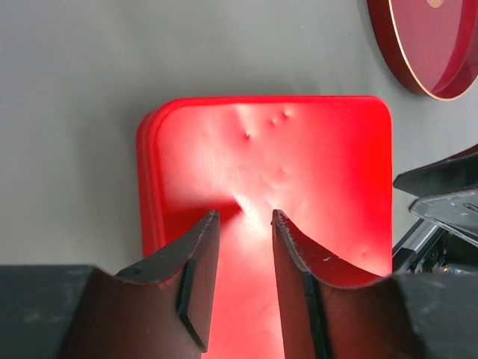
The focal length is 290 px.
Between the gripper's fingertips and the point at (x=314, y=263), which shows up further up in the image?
the gripper's fingertips
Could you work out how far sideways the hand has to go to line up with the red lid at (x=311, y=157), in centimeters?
right 4.1 cm
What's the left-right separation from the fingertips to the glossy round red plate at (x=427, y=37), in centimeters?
right 23.0 cm
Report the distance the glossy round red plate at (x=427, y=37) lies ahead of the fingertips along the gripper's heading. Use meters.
0.293 m
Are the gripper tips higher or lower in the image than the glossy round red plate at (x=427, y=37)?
lower
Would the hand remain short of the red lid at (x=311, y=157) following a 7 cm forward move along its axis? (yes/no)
no
